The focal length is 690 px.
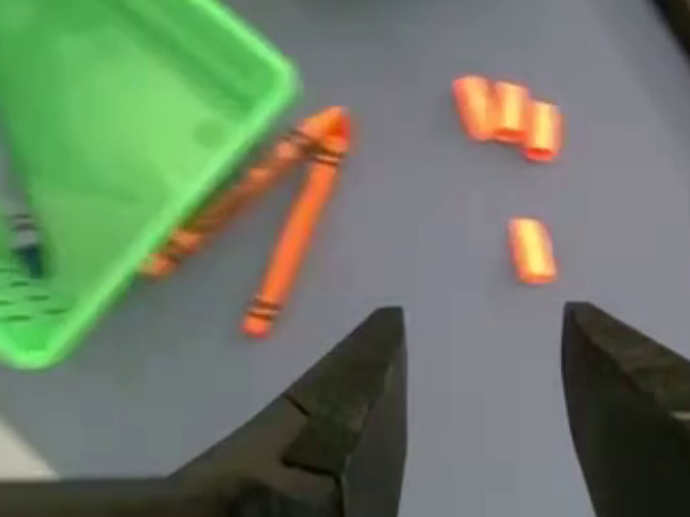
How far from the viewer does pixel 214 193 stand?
0.832 ft

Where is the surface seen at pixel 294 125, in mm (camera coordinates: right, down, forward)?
(-18, -50, 261)

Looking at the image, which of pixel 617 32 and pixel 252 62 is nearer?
pixel 252 62

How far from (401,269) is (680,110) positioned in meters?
0.137

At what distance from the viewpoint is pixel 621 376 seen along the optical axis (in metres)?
0.077

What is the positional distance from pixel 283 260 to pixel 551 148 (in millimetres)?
110

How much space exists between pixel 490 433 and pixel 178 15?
17.9cm

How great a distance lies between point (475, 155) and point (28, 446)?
188 mm

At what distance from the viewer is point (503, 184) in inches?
10.37

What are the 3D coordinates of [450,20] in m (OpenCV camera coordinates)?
(0.043, -0.096, 0.270)

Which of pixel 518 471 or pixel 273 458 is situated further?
pixel 518 471

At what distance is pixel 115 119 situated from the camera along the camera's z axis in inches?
9.98

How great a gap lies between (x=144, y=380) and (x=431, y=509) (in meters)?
0.110

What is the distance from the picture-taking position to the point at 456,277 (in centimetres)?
25.8

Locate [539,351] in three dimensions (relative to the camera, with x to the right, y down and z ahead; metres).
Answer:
(0.074, 0.035, 0.256)

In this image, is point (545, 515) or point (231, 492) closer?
point (231, 492)

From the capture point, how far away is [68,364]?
9.68 inches

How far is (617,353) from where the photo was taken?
8.2 cm

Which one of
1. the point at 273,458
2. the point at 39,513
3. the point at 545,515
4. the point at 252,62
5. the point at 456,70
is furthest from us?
the point at 456,70

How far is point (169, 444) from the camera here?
24.4cm

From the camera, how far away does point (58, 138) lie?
0.826 ft

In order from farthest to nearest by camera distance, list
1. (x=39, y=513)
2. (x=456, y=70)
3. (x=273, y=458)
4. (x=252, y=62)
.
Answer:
1. (x=456, y=70)
2. (x=252, y=62)
3. (x=273, y=458)
4. (x=39, y=513)
